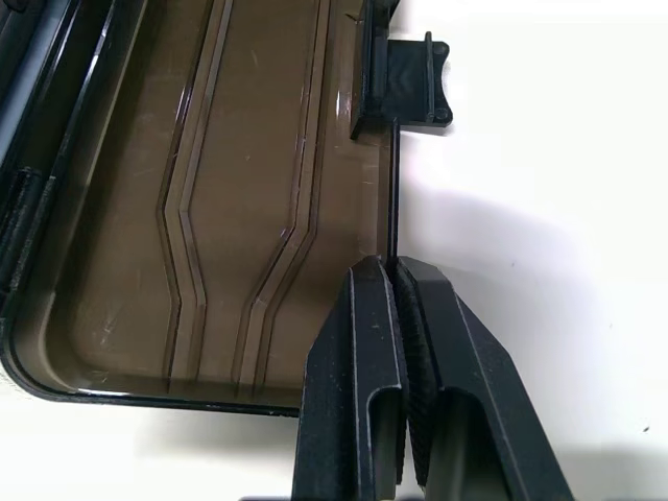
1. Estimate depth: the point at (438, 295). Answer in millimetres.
That's 75 mm.
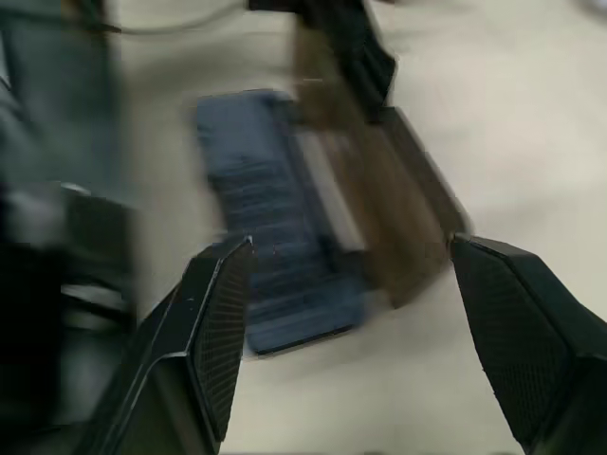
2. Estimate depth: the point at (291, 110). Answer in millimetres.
That's 318 mm.
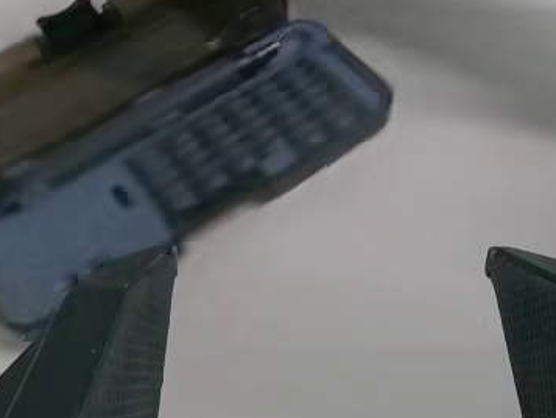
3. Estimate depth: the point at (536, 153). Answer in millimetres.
That's 281 mm.
